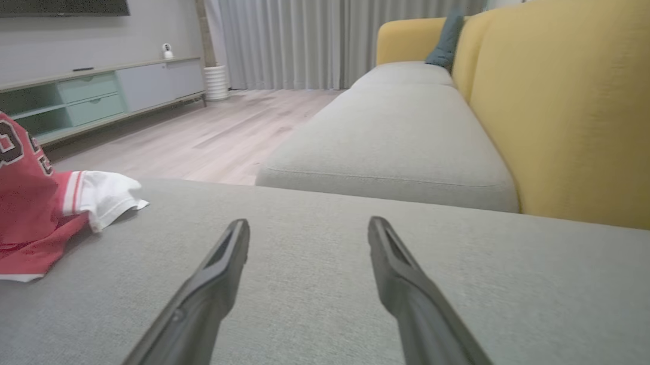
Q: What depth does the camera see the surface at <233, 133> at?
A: 219.5 cm, roughly.
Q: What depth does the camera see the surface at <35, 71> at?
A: 189.3 cm, roughly.
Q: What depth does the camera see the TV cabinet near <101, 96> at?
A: 203.2 cm, roughly.
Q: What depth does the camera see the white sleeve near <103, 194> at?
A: 40.5 cm, roughly.
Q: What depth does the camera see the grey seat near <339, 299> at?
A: 25.9 cm, roughly.
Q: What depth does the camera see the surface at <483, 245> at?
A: 32.8 cm, roughly.
